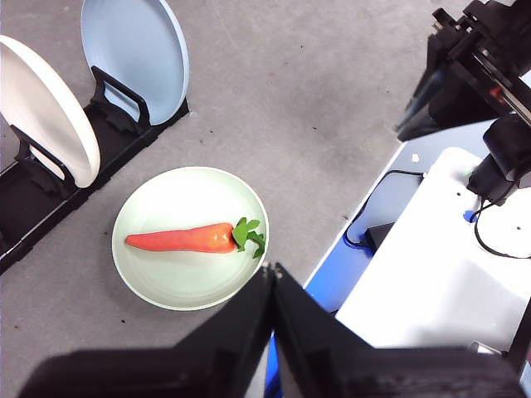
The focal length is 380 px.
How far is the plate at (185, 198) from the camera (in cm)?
50.3
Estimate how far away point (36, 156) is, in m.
0.534
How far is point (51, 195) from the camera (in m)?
0.520
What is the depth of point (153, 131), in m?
0.567
